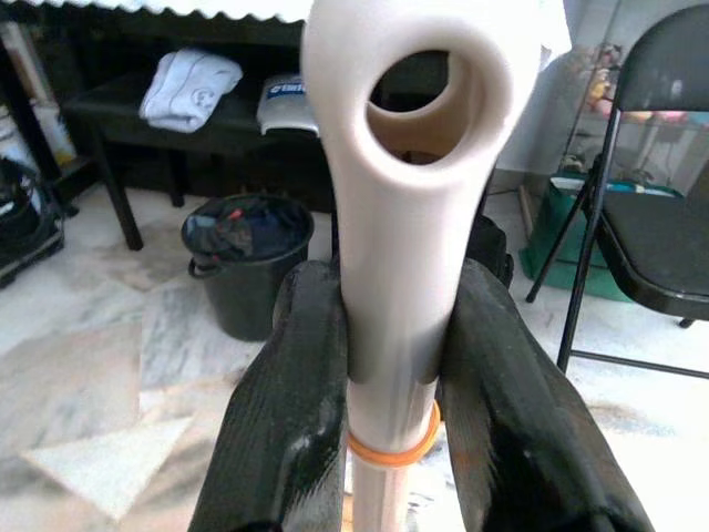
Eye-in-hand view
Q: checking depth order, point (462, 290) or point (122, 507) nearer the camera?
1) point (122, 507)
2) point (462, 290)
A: 2) point (462, 290)
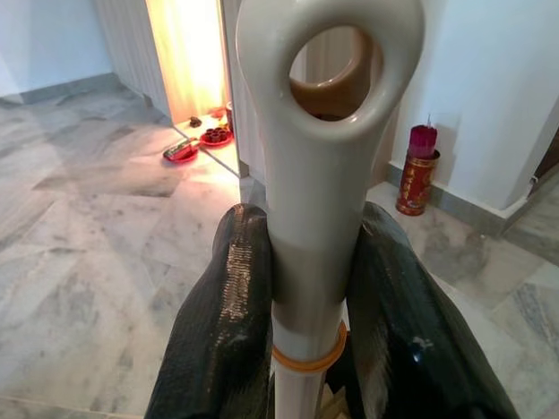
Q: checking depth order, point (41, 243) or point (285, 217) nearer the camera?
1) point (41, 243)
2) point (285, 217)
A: 2) point (285, 217)
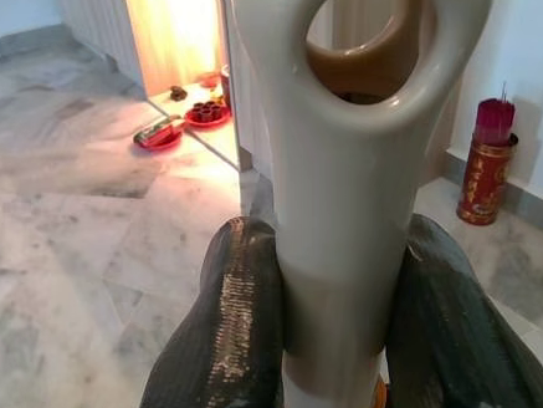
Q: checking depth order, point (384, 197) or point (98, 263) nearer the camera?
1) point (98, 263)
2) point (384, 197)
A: 2) point (384, 197)
